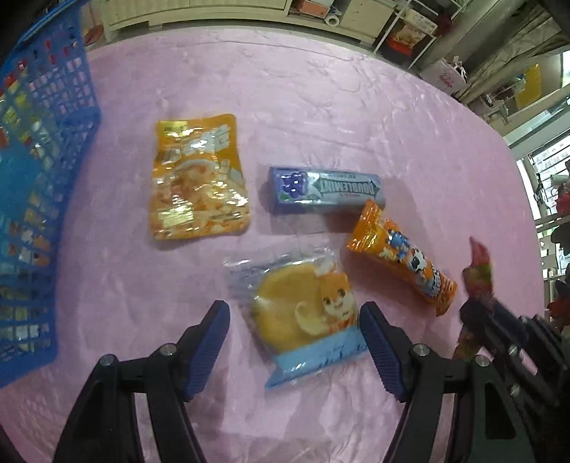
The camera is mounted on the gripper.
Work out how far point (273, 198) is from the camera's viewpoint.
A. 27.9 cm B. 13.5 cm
B. 13.5 cm
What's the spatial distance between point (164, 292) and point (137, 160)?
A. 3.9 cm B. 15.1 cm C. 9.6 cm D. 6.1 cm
C. 9.6 cm
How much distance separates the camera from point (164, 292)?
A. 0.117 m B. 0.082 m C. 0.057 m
A. 0.117 m
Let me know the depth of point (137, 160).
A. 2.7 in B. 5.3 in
B. 5.3 in
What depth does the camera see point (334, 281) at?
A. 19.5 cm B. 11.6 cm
B. 11.6 cm
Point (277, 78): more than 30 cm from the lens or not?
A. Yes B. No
B. No
